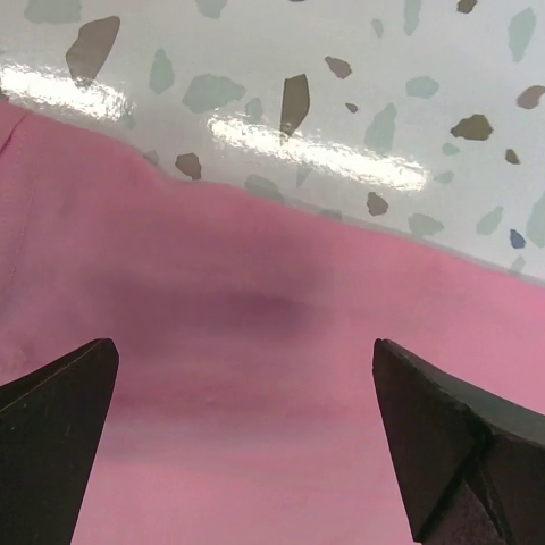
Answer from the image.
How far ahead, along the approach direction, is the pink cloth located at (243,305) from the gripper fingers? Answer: 3.4cm.
